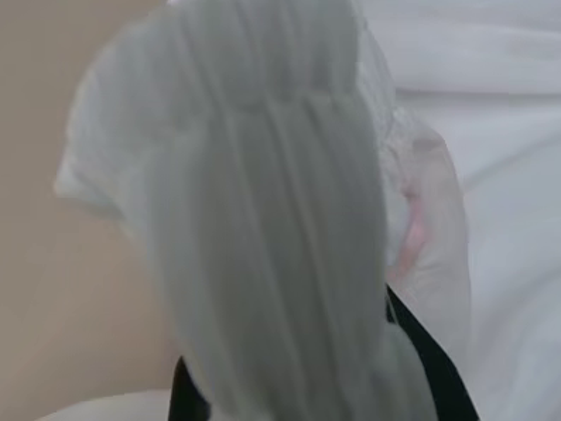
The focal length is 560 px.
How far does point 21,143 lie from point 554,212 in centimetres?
24.4

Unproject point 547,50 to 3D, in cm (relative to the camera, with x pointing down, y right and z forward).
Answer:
(-6.0, 9.8, 21.7)

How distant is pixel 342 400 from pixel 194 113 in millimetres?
39

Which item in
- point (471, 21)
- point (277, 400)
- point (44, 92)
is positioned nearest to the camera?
point (277, 400)

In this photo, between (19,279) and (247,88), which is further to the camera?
(19,279)

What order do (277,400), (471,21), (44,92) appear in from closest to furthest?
(277,400), (471,21), (44,92)

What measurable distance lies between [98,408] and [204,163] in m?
0.14

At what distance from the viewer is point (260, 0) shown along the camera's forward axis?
0.08 m

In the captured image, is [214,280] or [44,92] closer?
[214,280]

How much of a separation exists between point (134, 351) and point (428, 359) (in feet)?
0.54

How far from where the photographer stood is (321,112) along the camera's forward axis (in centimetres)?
7.1

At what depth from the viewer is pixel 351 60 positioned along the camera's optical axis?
0.260 feet

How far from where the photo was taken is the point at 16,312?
23.6 centimetres

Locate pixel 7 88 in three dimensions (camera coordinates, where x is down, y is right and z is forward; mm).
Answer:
(-68, -152, 303)

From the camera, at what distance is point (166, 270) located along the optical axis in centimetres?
7.1

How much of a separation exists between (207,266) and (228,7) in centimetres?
3.5

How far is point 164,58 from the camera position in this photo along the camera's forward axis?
0.248ft

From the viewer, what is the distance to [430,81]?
225mm

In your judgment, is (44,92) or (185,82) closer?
(185,82)

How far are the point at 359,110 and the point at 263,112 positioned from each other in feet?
0.04

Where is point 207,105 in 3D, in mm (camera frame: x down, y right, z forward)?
(-13, -9, 71)

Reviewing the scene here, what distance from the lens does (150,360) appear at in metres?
0.21

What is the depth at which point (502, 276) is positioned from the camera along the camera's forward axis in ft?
0.63
